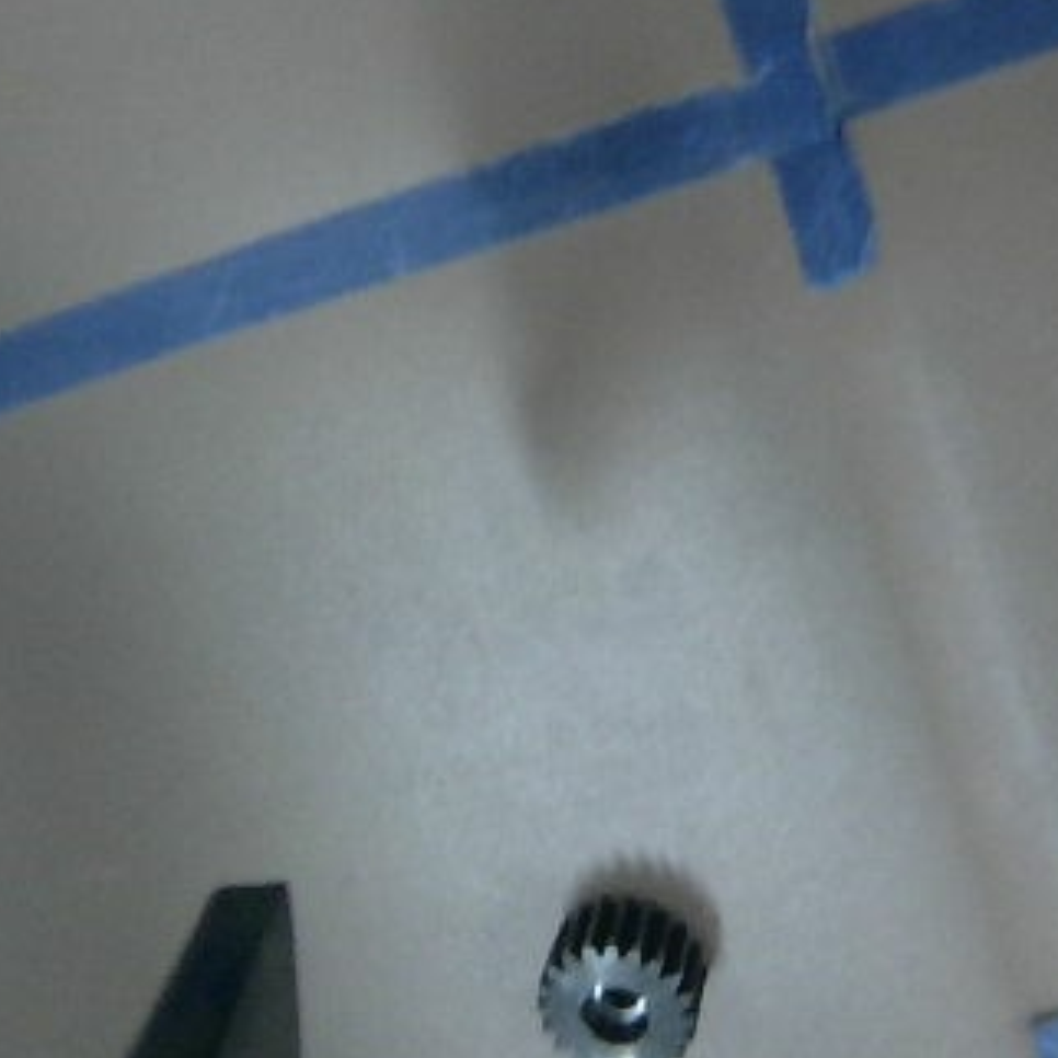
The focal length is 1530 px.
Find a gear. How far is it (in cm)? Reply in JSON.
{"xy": [625, 970], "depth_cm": 20.5}
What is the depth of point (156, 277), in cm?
19.9
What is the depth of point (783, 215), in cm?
18.2
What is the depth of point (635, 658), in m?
0.201
